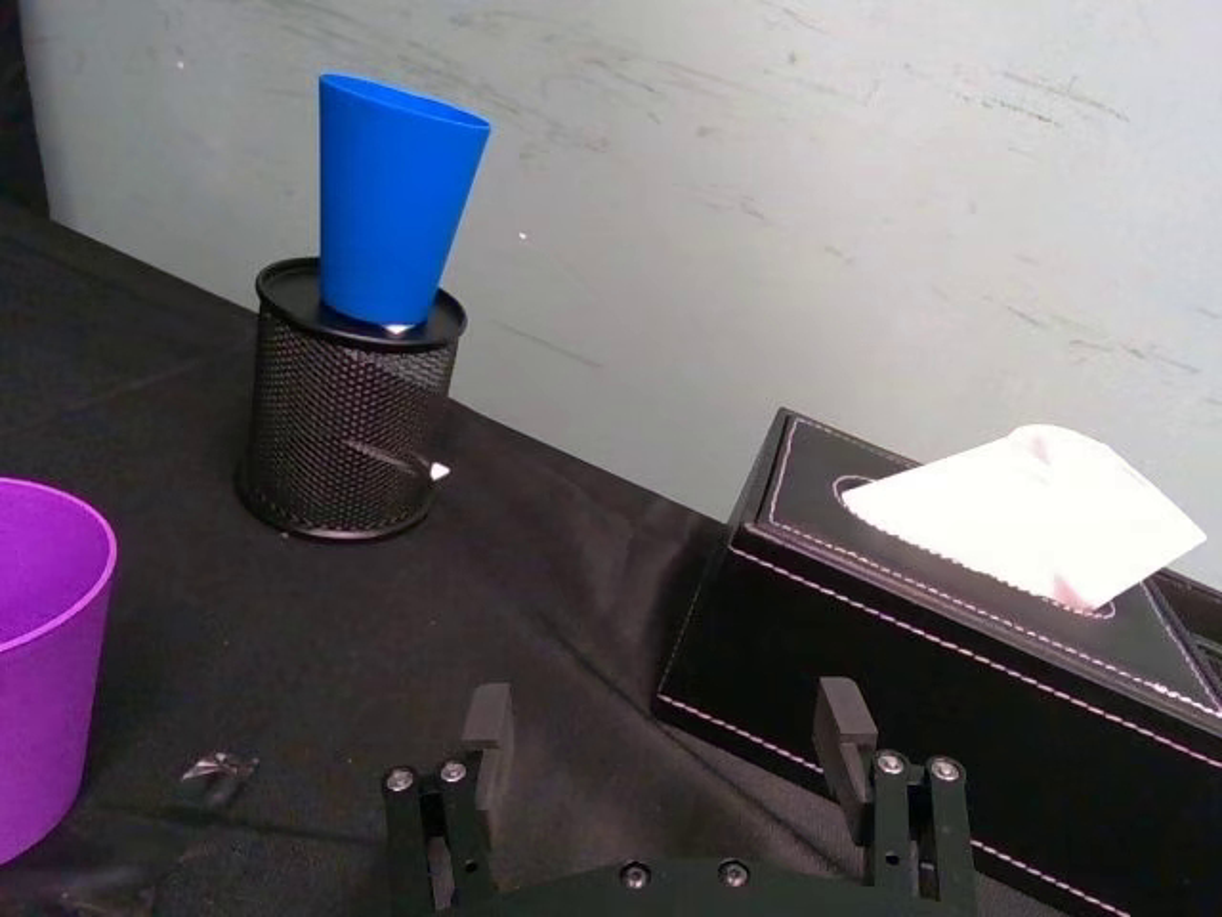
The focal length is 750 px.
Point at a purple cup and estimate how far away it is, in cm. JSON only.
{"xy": [58, 543], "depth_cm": 18.7}
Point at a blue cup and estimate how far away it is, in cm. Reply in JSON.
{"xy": [401, 153], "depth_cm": 25.9}
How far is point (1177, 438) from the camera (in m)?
0.571
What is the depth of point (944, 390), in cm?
61.7
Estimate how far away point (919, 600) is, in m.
0.246
